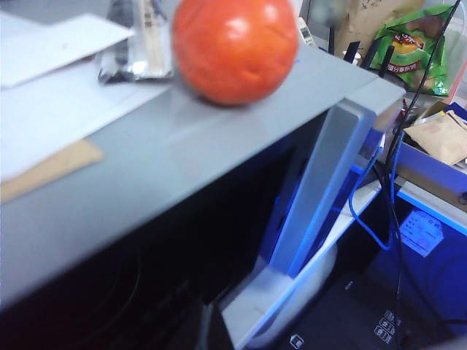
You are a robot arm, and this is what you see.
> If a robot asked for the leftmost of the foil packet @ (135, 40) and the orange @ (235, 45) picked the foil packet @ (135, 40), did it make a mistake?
no
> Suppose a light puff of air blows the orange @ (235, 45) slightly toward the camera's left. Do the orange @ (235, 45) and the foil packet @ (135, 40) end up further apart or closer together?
closer together
